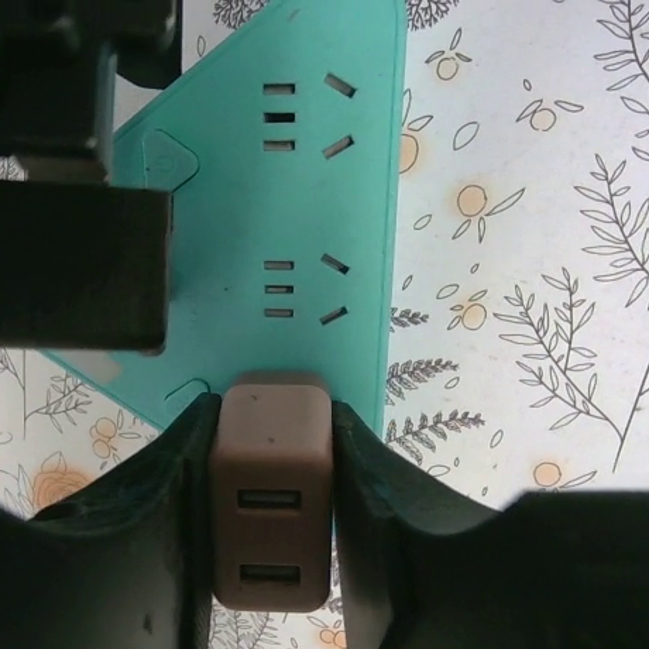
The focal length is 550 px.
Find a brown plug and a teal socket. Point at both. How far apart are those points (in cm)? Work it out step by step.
Brown plug: at (273, 494), depth ≈ 11.1 cm
Teal socket: at (304, 212), depth ≈ 13.8 cm
Offset in the image plane ≈ 6.3 cm
Depth offset = 13.8 - 11.1 = 2.7 cm
Total distance = sqrt(offset in the image plane^2 + depth offset^2) = sqrt(6.3^2 + 2.7^2) = 6.9 cm
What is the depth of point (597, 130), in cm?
14.2
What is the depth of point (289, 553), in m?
0.112
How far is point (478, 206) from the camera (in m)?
0.156
